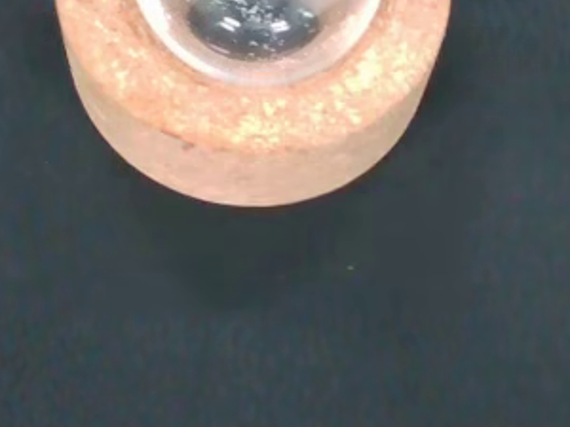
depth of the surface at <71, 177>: 24.2 cm
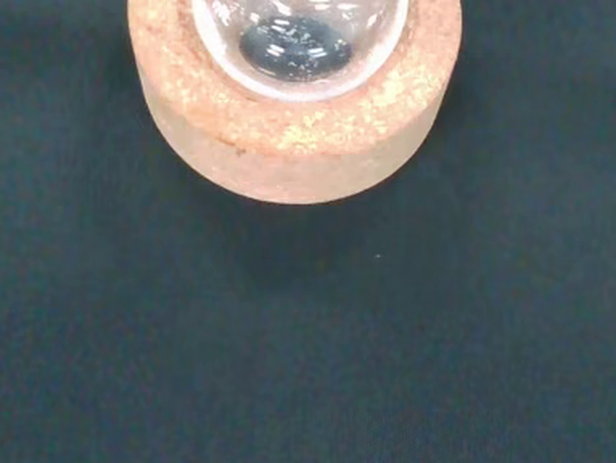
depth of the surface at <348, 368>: 23.0 cm
